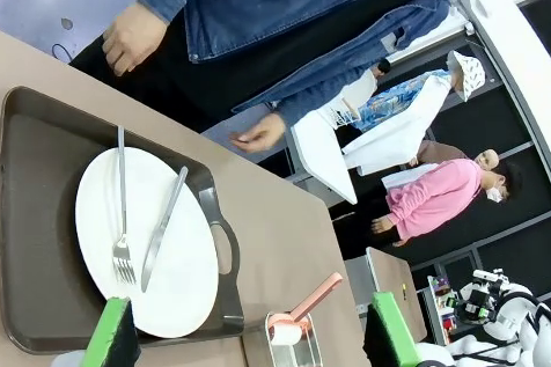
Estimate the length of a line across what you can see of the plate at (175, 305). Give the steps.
Physical size ~ 25.0 cm
Opposite edges: (102, 154), (190, 331)
Size in pixels = sqrt((190 - 102)**2 + (331 - 154)**2) = 198 px
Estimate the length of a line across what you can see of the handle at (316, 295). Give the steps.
Physical size ~ 10.7 cm
Opposite edges: (292, 318), (340, 274)
Size in pixels = sqrt((340 - 292)**2 + (318 - 274)**2) = 65 px
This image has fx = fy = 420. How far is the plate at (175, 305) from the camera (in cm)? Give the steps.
Distance from the camera = focal length * physical size / size in pixels = 420 * 25.0 / 198 = 53.0 cm
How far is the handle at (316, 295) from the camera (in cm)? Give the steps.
Distance from the camera = focal length * physical size / size in pixels = 420 * 10.7 / 65 = 69.1 cm
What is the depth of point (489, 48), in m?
3.854
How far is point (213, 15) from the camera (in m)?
0.717
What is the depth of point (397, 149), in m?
2.111
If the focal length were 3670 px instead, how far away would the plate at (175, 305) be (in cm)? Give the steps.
Distance from the camera = focal length * physical size / size in pixels = 3670 * 25.0 / 198 = 463.4 cm
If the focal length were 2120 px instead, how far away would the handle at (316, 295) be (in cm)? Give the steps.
Distance from the camera = focal length * physical size / size in pixels = 2120 * 10.7 / 65 = 349.0 cm
